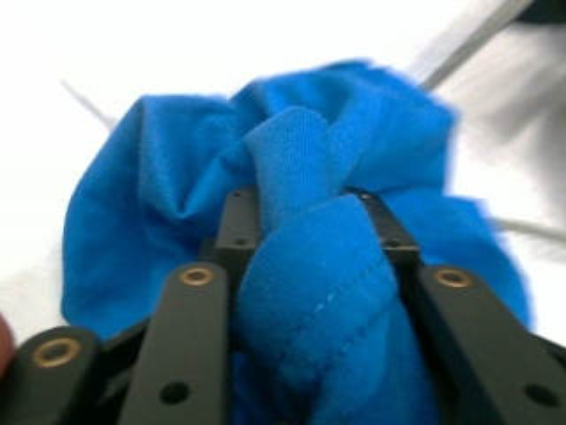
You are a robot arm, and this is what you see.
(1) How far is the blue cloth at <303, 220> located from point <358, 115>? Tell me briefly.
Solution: It comes to 4.9 cm.
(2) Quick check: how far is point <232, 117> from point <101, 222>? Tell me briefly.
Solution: Looks like 5.3 cm.
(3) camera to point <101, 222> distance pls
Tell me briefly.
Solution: Somewhere near 11.9 cm.
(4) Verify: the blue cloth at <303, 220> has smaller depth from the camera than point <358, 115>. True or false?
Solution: True
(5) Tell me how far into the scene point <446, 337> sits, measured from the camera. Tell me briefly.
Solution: 6.2 cm, roughly.
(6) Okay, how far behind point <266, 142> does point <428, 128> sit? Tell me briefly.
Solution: Point <428, 128> sits 2.5 cm further back.
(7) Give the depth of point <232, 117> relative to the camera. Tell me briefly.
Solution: Roughly 12.0 cm.
